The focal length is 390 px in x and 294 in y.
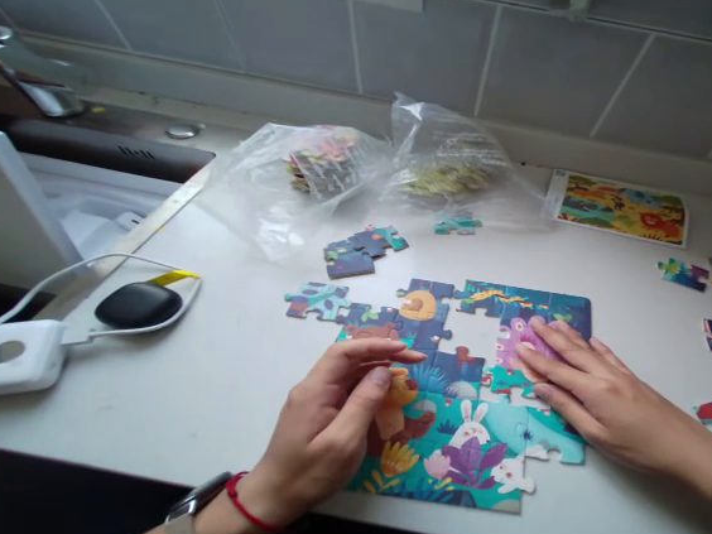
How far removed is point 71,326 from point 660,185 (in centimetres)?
65.5

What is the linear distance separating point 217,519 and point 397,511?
112 mm

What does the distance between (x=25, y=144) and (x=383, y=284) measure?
0.604 m

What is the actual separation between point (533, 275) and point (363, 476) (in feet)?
0.909

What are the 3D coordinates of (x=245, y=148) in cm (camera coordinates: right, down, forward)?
(-8.6, -13.0, 36.1)

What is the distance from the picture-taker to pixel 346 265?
0.416 m

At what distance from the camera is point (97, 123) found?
612mm

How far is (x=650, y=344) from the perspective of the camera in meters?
0.321

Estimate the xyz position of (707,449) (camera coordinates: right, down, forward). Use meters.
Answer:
(0.225, 0.159, 0.206)

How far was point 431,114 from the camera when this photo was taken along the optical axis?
392 millimetres

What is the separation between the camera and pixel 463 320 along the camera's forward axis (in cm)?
36.4

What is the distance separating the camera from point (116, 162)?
64.4cm

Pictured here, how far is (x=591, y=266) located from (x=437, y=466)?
0.297m

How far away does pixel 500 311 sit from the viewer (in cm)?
36.3

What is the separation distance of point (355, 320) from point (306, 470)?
165mm

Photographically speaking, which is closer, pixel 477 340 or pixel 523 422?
pixel 523 422

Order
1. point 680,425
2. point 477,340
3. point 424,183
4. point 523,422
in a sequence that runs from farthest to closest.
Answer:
point 424,183, point 477,340, point 523,422, point 680,425

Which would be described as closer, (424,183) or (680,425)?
(680,425)

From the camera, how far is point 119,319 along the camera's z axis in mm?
392

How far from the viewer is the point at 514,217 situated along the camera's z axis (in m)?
0.427

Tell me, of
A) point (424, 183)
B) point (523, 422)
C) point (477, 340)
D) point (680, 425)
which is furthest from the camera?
point (424, 183)

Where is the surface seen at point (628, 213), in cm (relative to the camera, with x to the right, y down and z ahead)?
(33.3, -8.8, 41.7)
